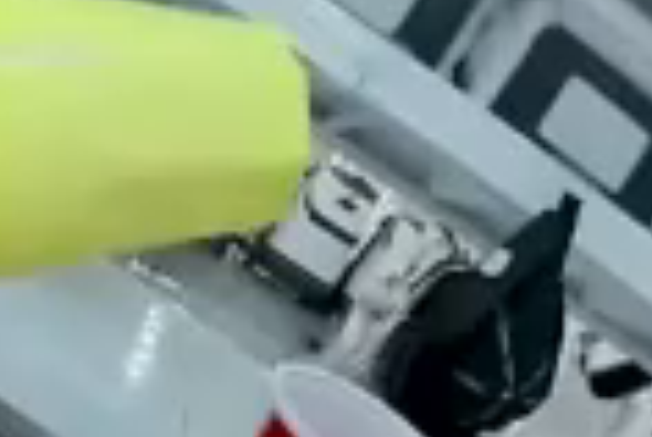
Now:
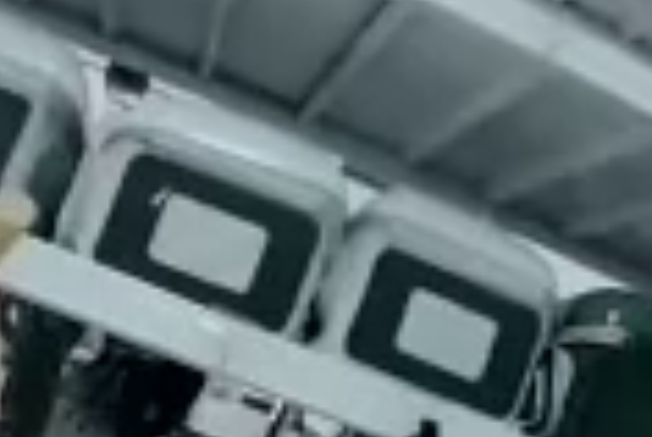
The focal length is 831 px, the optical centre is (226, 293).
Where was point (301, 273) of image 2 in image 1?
[458, 23]
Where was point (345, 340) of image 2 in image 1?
[492, 100]
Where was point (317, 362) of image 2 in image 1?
[462, 109]
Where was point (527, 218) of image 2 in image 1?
out of view
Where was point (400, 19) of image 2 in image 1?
out of view
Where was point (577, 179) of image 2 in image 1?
out of view
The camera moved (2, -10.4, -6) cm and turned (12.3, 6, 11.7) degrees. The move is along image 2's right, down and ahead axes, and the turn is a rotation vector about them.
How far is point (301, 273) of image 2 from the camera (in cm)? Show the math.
Match in image 1: (458, 23)
Lens distortion: too large to triangulate
Depth by eye ≈ 92.7 cm
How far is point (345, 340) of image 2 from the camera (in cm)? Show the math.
Match in image 1: (492, 100)
Lens distortion: too large to triangulate
Depth by eye ≈ 93.9 cm
